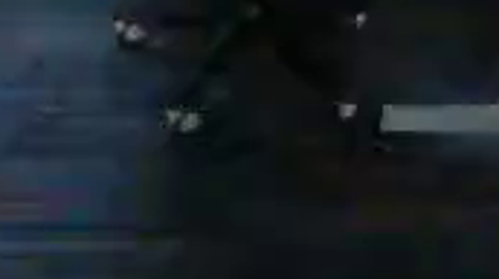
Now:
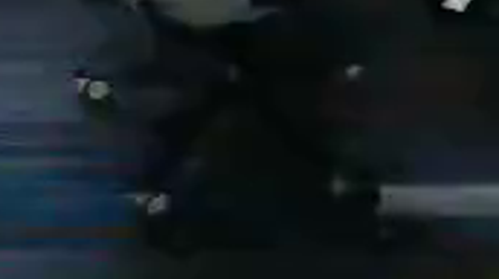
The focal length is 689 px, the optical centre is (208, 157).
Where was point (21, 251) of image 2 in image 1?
[71, 159]
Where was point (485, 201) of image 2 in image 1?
[474, 119]
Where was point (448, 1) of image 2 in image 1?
out of view
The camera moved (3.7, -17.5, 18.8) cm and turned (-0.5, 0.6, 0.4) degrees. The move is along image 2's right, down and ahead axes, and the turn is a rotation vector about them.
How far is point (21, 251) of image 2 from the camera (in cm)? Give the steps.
In image 1: (71, 159)
Lens distortion: small
With the camera's turn undone = (71, 159) rotated by (0.5, -0.6, -0.4) degrees = (63, 154)
Shift in y = 154 − 251 = -97 px
Pixels from centre = 154 − 157 = -3 px
Depth = (focal length × move down − pixels from centre × move ahead) ÷ shift = (689 × (-17.5) − (-3) × 18.8) ÷ (-97) = (-12057.5 − (-56.4)) ÷ (-97) = -12001.1 ÷ (-97) = 123.7 cm
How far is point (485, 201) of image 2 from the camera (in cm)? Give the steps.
In image 1: (474, 119)
Lens distortion: small
With the camera's turn undone = (474, 119) rotated by (0.5, -0.6, -0.4) degrees = (466, 111)
Shift in y = 111 − 201 = -90 px
Pixels from centre = 111 − 157 = -46 px
Depth = (focal length × move down − pixels from centre × move ahead) ÷ shift = (689 × (-17.5) − (-46) × 18.8) ÷ (-90) = (-12057.5 − (-864.8)) ÷ (-90) = -11192.7 ÷ (-90) = 124.4 cm
